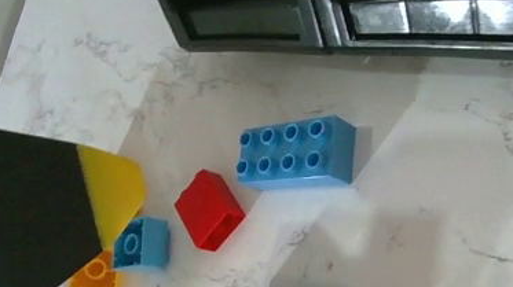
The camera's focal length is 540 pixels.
Query: For the small blue lego located at column 143, row 242 to have a larger x coordinate than the blue brick located at column 301, row 153, which way must the x-axis increase across the image: left or right?
Result: left
Query: After an up-down flip of the picture, where would the blue brick located at column 301, row 153 sit relative to the small blue lego located at column 143, row 242: left or right?
Result: right
